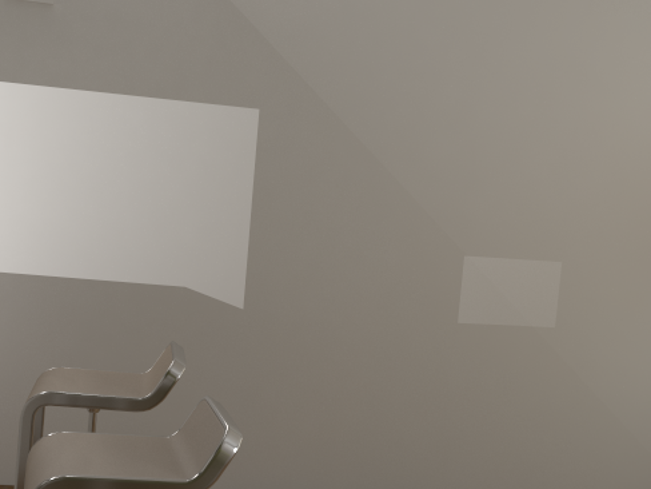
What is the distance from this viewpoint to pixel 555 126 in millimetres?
5289

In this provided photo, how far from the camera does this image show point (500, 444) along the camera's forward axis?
5350mm

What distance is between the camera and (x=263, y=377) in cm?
506

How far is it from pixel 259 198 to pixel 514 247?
3.85 ft

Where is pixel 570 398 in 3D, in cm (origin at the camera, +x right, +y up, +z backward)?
(112, -71, -541)

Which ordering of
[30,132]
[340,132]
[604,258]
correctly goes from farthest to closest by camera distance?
[604,258] → [340,132] → [30,132]

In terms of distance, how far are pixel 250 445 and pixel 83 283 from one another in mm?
1000

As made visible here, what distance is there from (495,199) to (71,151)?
6.05 feet

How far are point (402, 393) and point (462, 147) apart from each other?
3.63 ft

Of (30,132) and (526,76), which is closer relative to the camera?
(30,132)

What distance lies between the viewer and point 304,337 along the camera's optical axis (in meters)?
5.09

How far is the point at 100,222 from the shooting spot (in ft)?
15.9

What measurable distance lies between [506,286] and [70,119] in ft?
6.65

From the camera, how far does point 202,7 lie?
4876 millimetres

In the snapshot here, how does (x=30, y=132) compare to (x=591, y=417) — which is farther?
(x=591, y=417)

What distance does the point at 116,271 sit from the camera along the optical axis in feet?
16.0

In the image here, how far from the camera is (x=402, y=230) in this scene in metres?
5.16

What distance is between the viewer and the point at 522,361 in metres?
5.34

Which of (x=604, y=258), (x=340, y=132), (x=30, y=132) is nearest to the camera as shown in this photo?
(x=30, y=132)

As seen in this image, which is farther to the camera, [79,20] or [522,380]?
[522,380]

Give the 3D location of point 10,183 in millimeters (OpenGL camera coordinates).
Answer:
(-1270, 244, -4745)

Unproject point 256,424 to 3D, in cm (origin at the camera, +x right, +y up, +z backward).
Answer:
(-30, -78, -507)

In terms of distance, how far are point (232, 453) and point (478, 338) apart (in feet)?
9.71
